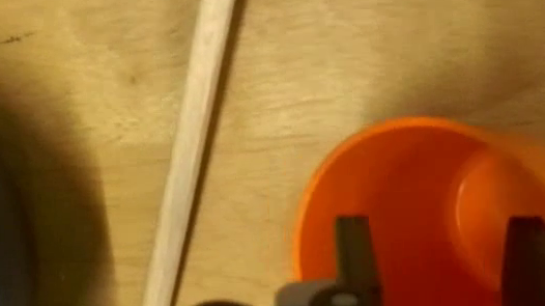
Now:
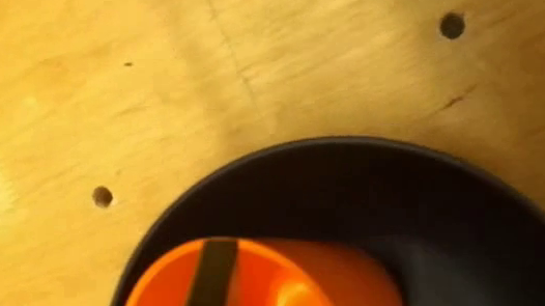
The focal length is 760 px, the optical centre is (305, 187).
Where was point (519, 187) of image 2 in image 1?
[47, 136]
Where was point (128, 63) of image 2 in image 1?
out of view
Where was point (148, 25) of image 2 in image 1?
out of view
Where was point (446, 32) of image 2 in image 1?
out of view
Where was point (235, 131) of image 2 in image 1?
out of view
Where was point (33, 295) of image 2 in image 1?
out of view
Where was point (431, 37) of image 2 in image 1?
out of view
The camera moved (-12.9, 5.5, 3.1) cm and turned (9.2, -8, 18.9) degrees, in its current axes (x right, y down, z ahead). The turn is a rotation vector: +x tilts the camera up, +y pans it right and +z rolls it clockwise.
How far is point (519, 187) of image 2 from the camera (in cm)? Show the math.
In image 1: (47, 136)
Lens distortion: small
With the camera's turn undone = (47, 136) rotated by (-9.2, 8, -18.9) degrees = (174, 323)
Disparity in x = 174 − 519 = -345 px
Pixels from centre = 174 − 305 = -131 px
Depth = (focal length × move right − pixels from centre × move ahead) / disparity = (760 × (-12.9) − (-131) × 3.1) / (-345) = (-9804 − (-406.1)) / (-345) = -9397.9 / (-345) = 27.2 cm
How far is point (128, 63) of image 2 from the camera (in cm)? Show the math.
In image 1: out of view, so can't triangulate
Depth by eye ≈ 31.3 cm
